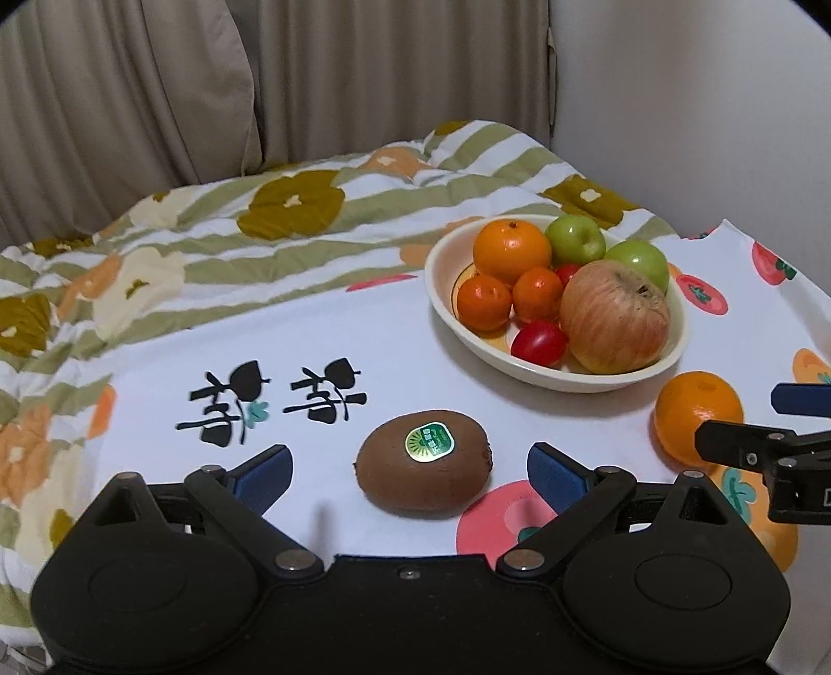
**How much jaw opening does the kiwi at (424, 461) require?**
~6.4 cm

